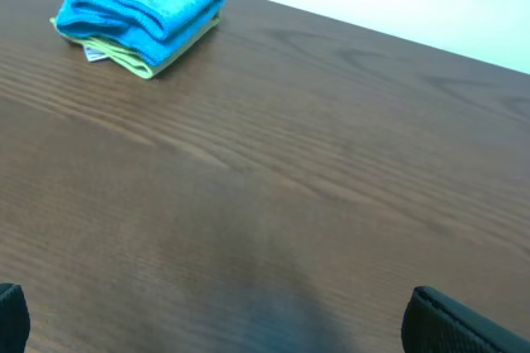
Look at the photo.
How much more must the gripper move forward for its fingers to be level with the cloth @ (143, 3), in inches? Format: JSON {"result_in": 12.0}
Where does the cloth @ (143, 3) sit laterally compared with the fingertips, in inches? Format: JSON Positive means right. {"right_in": -2.3}
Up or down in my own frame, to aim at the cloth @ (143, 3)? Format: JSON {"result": "up"}
